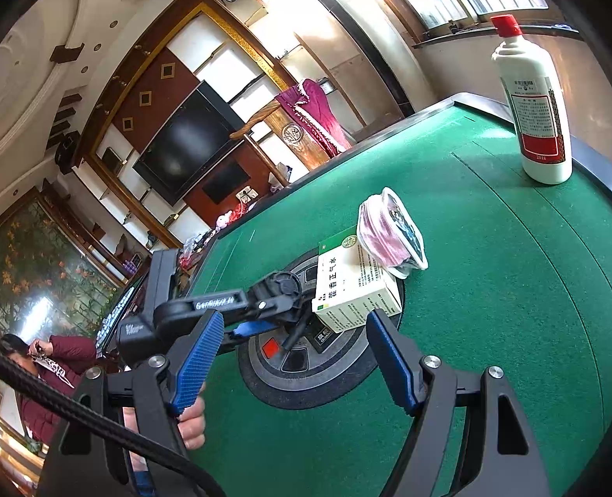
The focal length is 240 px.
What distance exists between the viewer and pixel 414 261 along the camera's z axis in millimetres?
192

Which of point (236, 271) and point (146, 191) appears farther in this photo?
point (146, 191)

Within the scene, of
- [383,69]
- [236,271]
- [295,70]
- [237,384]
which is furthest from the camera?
[295,70]

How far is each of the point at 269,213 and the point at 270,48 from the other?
1.692 meters

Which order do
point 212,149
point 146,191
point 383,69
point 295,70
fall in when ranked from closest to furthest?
1. point 383,69
2. point 295,70
3. point 212,149
4. point 146,191

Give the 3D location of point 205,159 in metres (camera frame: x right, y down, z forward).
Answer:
(-0.916, -0.825, 1.983)

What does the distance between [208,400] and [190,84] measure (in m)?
2.333

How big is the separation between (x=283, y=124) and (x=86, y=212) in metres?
3.256

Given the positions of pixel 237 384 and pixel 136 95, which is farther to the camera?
pixel 136 95

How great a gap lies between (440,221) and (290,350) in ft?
0.734

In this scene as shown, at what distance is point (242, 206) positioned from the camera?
2.326m

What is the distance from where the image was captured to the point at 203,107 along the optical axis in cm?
166.9

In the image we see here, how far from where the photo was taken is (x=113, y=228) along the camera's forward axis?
2.520 meters

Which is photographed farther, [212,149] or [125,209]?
[125,209]

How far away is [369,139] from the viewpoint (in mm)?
530

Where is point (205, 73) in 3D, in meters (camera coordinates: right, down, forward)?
(-0.852, -1.549, 1.577)

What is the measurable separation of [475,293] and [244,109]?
2.183m

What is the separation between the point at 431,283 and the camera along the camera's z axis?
20.4cm

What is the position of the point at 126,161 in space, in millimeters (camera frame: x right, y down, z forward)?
(-1983, -989, 2012)

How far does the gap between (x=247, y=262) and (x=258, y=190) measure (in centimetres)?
191.6

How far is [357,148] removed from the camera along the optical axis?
0.533 metres

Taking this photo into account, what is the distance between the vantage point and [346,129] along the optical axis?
183.2cm

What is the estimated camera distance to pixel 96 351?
46.30 inches
